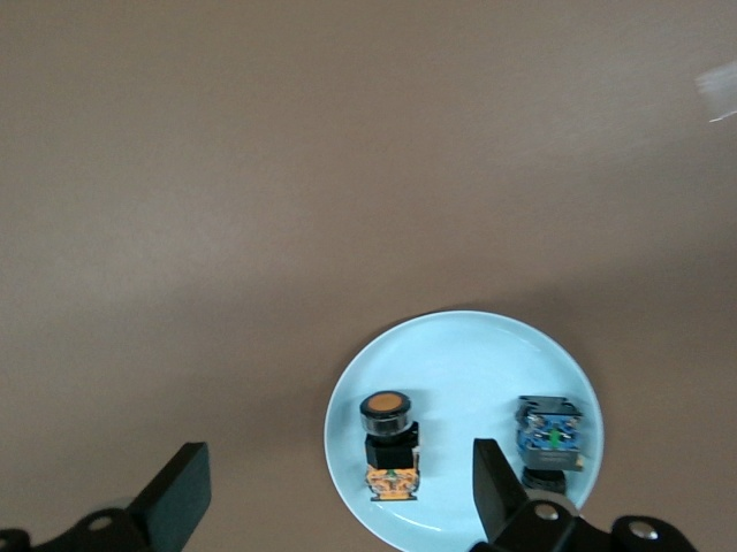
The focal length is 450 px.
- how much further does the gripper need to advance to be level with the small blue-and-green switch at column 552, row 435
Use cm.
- Still 11.2 cm.
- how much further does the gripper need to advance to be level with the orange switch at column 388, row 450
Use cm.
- Still 11.7 cm.
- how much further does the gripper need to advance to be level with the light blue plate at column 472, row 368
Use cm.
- Still 13.8 cm.
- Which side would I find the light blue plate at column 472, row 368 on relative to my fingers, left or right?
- That's right.
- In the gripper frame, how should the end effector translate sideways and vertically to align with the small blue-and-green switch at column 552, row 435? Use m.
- The gripper should go 0.124 m right and 0.045 m down.
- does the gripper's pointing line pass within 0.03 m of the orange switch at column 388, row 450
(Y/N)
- N
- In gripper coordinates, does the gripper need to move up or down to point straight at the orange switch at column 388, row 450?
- In the gripper's frame, the vertical direction toward the orange switch at column 388, row 450 is down.
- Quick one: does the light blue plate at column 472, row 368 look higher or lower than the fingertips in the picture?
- The light blue plate at column 472, row 368 is higher in the picture.
